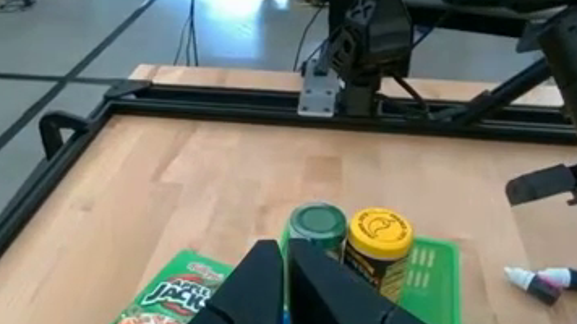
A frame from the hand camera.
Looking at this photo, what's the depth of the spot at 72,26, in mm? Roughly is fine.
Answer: 3513 millimetres
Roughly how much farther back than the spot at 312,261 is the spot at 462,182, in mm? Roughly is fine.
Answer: 560 millimetres
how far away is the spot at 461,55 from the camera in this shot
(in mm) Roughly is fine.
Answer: 2820 millimetres
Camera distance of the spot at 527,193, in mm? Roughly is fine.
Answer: 414 millimetres
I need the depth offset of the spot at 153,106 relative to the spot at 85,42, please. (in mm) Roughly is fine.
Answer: -2488 millimetres
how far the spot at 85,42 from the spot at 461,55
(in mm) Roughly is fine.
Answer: 2248 millimetres
